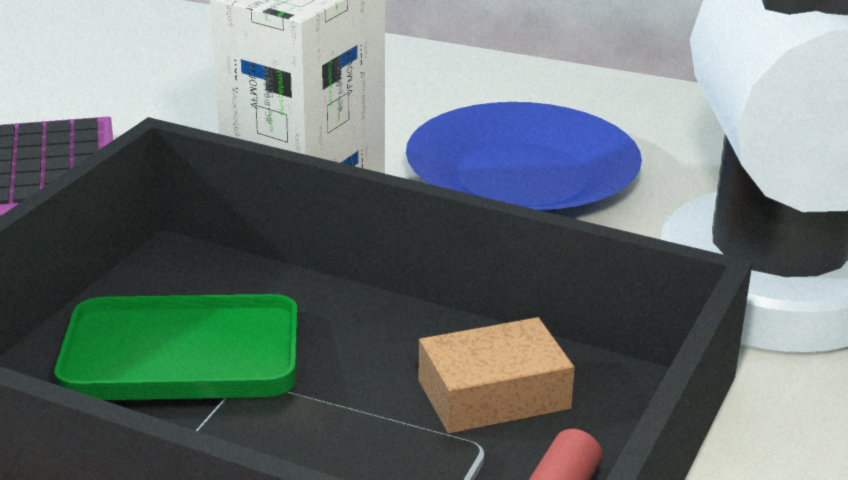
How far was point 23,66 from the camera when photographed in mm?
1143

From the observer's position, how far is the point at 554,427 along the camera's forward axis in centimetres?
74.6

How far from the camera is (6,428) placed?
665 millimetres

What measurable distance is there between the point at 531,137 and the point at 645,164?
84 millimetres

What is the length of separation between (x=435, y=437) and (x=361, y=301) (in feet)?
0.471

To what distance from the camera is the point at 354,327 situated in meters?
0.823

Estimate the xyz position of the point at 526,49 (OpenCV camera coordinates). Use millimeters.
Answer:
(89, -166, 1252)

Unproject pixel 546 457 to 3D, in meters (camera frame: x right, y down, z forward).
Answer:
(0.059, 0.104, 0.691)

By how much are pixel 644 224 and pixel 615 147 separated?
8.2cm

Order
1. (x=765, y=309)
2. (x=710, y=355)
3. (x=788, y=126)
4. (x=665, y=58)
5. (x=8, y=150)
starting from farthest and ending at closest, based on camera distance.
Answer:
(x=665, y=58)
(x=8, y=150)
(x=765, y=309)
(x=788, y=126)
(x=710, y=355)

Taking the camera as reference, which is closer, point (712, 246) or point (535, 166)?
point (712, 246)

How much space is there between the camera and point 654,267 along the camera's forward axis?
2.520 feet

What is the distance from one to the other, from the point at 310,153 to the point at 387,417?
0.608ft

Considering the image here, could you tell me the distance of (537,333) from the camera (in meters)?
0.770

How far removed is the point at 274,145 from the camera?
0.863 m

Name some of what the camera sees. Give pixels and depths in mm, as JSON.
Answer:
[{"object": "plate", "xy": [525, 154], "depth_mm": 1014}, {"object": "box", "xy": [495, 374], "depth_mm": 737}]

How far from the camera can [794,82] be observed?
738 millimetres

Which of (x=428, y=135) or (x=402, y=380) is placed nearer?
(x=402, y=380)
